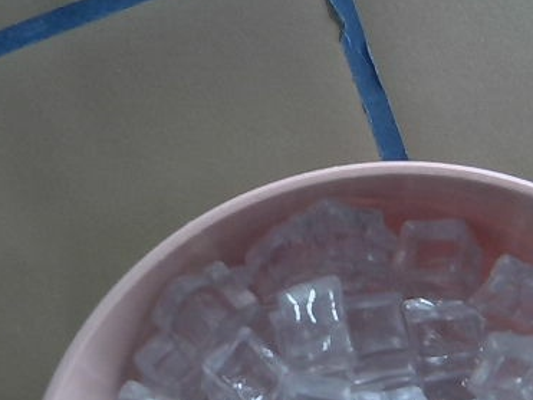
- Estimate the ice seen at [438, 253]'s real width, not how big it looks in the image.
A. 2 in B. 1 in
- B.
